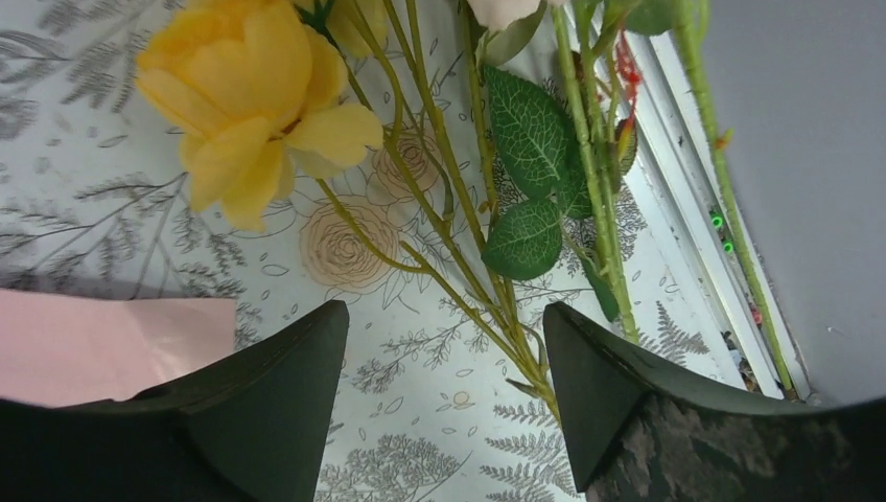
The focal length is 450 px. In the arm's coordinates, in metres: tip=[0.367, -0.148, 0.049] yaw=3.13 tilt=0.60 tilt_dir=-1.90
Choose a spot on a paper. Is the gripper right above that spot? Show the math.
Paper: pixel (90, 350)
Where the gripper would land: (424, 267)
Offset right in the image ≈ -0.131 m
Offset up in the image ≈ -0.023 m
Image right, in the arm's axes = (cos(yaw), sin(yaw)) = (cos(3.13), sin(3.13)) = (-1.000, 0.012)
Image up, in the arm's axes = (-sin(yaw), cos(yaw)) = (-0.012, -1.000)
Move = offset right × image right + offset up × image up = -0.131 × (-1.000, 0.012) + (-0.023) × (-0.012, -1.000) = (0.131, 0.021) m
New position = tip + move = (0.367, -0.148) + (0.131, 0.021) = (0.498, -0.127) m
Length of the move = √(0.131² + 0.021²) = 0.133 m
Lined up (within 0.02 m)? 0.133 ≥ 0.02, so no
